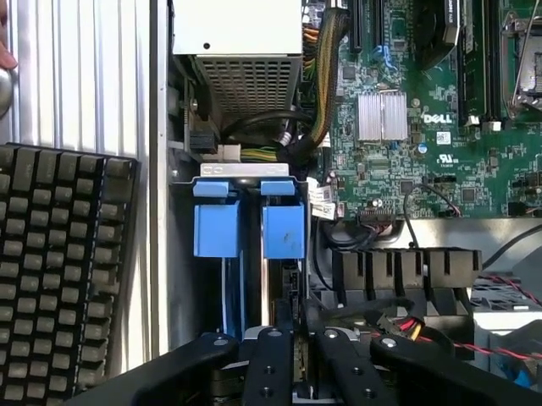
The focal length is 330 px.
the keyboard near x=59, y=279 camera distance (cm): 29.0
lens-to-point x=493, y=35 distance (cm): 29.9
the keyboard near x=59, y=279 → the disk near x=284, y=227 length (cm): 23.4
